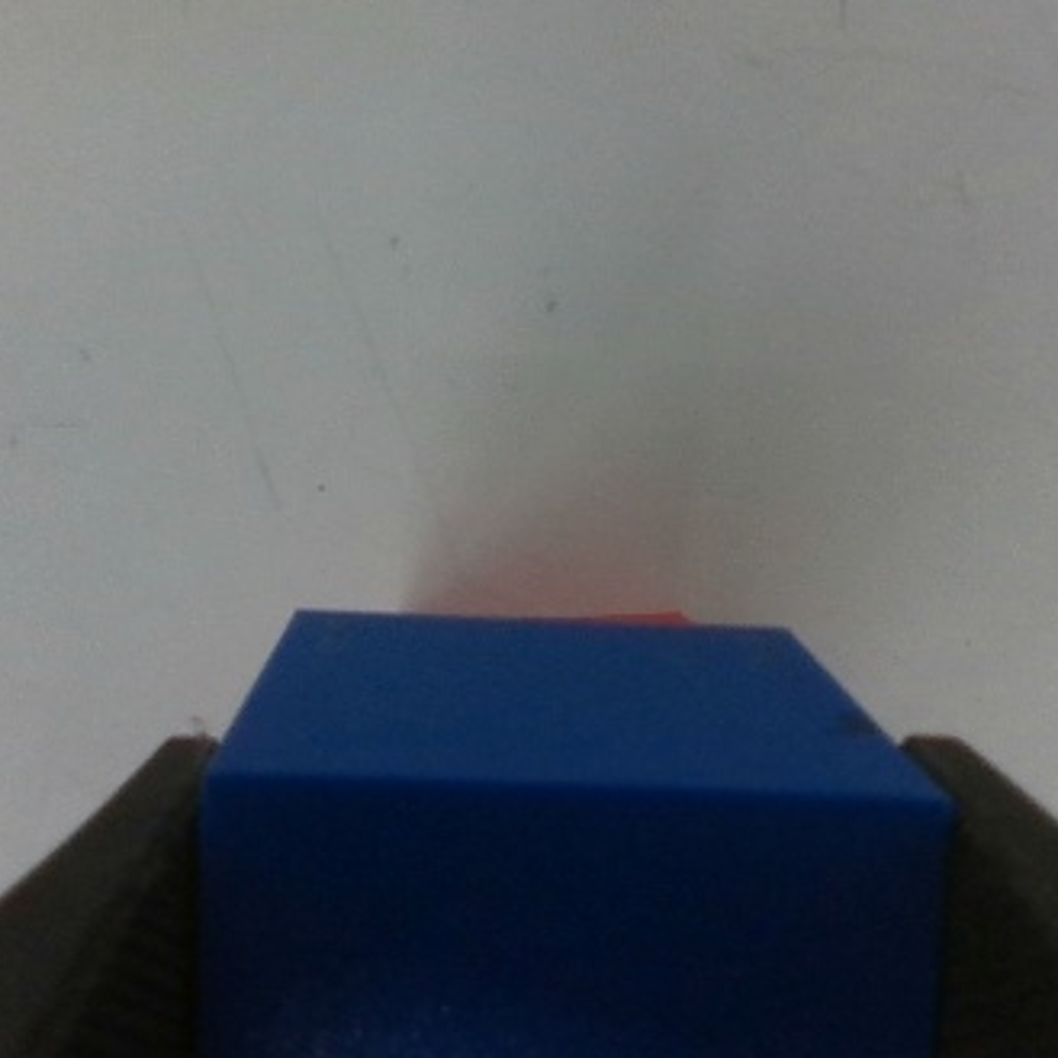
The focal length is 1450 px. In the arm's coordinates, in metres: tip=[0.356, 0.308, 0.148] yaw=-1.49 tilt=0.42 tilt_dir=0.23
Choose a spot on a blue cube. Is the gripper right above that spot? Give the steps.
Blue cube: pixel (561, 834)
Spot straight below the gripper: (548, 864)
Offset right in the picture ≈ 0.000 m
Offset up in the picture ≈ 0.003 m
Picture right, in the arm's axes = (cos(yaw), sin(yaw)) = (cos(-1.49), sin(-1.49)) = (0.081, -0.997)
Picture up, in the arm's axes = (-sin(yaw), cos(yaw)) = (0.997, 0.081)
Move = offset right · picture right + offset up · picture up = 0.000 · (0.081, -0.997) + 0.003 · (0.997, 0.081) = (0.003, 0.000) m
New position = tip + move = (0.356, 0.308) + (0.003, 0.000) = (0.359, 0.308) m
Distance to move = √(0.003² + 0.000²) = 0.003 m
Lined up (within 0.02 m)? 0.003 < 0.02, so yes
